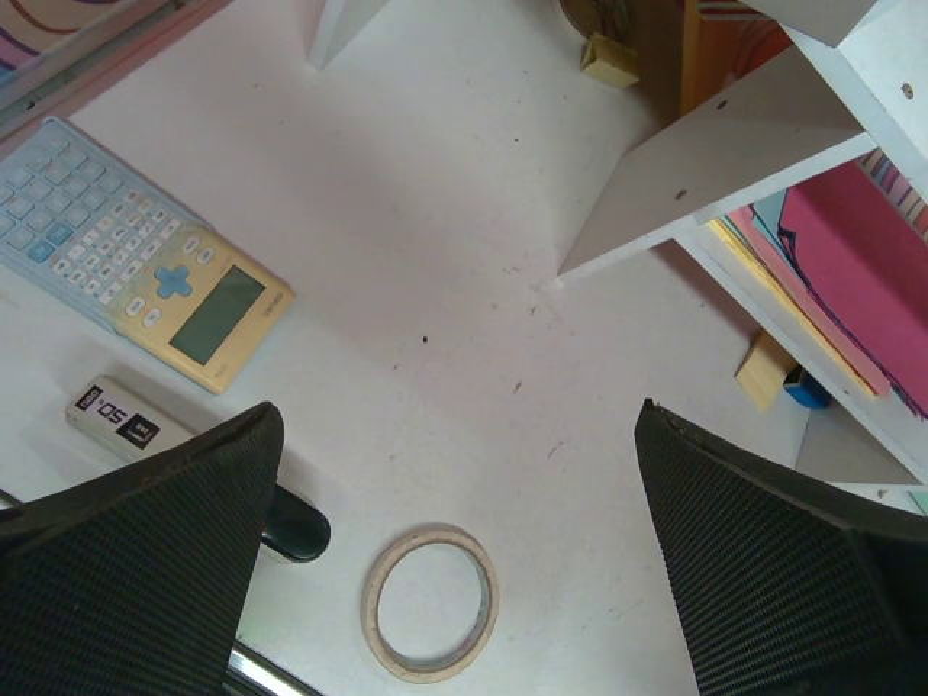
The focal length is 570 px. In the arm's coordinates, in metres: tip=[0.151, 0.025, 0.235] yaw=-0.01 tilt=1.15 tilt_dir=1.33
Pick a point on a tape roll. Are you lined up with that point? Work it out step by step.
Tape roll: pixel (411, 670)
Going straight down, the gripper lands at: (290, 448)
Error right in the image ≈ 0.080 m
Error up in the image ≈ -0.135 m
Image right, in the arm's axes = (cos(yaw), sin(yaw)) = (cos(-0.01), sin(-0.01)) = (1.000, -0.010)
Image up, in the arm's axes = (-sin(yaw), cos(yaw)) = (0.010, 1.000)
Move = error right × image right + error up × image up = 0.080 × (1.000, -0.010) + (-0.135) × (0.010, 1.000) = (0.079, -0.136) m
New position = tip + move = (0.151, 0.025) + (0.079, -0.136) = (0.230, -0.111) m
Length of the move = √(0.079² + (-0.136)²) = 0.157 m
Lined up (within 0.02 m)? 0.157 ≥ 0.02, so no
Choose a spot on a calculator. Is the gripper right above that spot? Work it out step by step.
Calculator: pixel (92, 231)
Going straight down, the gripper lands at: (290, 448)
Error right in the image ≈ -0.115 m
Error up in the image ≈ 0.114 m
Image right, in the arm's axes = (cos(yaw), sin(yaw)) = (cos(-0.01), sin(-0.01)) = (1.000, -0.010)
Image up, in the arm's axes = (-sin(yaw), cos(yaw)) = (0.010, 1.000)
Move = error right × image right + error up × image up = -0.115 × (1.000, -0.010) + 0.114 × (0.010, 1.000) = (-0.114, 0.115) m
New position = tip + move = (0.151, 0.025) + (-0.114, 0.115) = (0.037, 0.140) m
Length of the move = √((-0.114)² + 0.115²) = 0.162 m
Lined up (within 0.02 m)? 0.162 ≥ 0.02, so no
